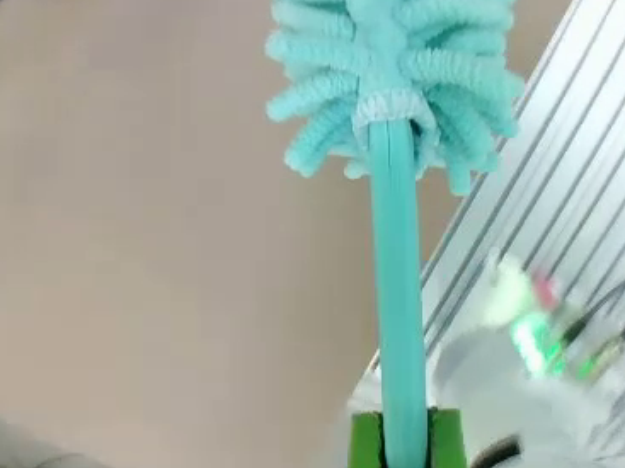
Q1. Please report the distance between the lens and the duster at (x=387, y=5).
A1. 13.4 cm

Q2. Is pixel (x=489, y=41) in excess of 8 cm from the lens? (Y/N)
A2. Y

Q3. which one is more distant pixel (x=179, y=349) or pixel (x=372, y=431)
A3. pixel (x=179, y=349)

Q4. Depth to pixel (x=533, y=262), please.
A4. 61.8 cm

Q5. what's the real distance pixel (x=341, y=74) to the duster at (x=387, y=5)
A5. 1.9 cm

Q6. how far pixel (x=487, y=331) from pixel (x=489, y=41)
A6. 53.2 cm

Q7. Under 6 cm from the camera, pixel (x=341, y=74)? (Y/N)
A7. N

